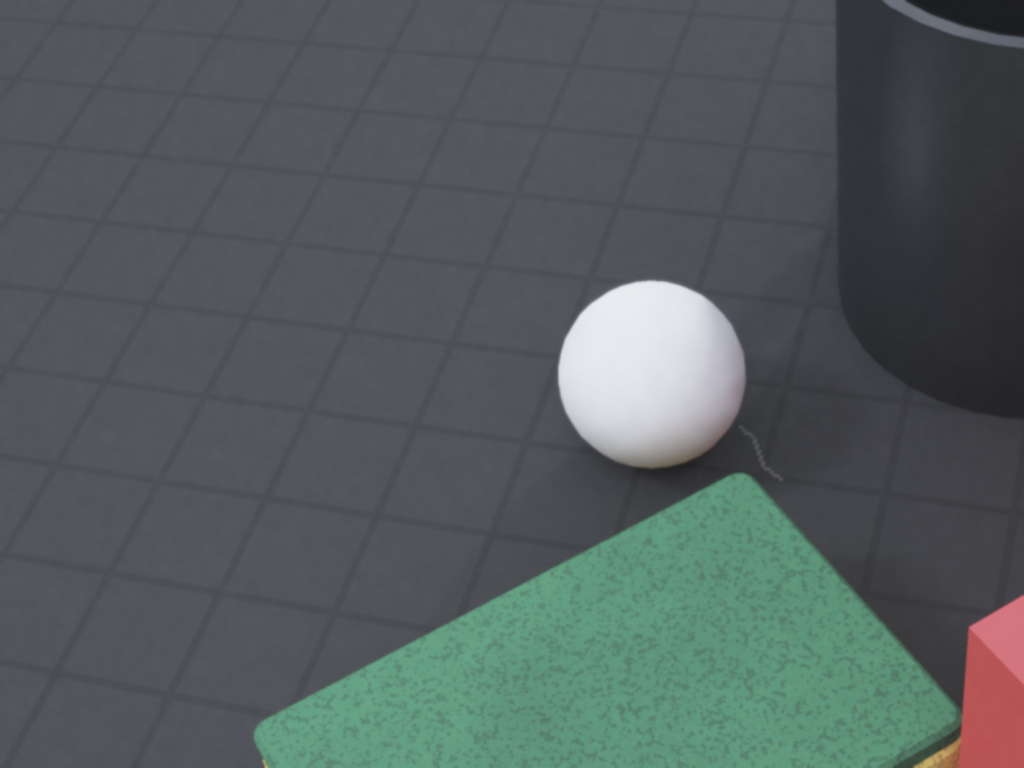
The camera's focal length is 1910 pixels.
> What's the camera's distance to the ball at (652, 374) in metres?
0.39
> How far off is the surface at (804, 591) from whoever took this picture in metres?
0.35
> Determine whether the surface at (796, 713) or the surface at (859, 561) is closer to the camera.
surface at (796, 713)
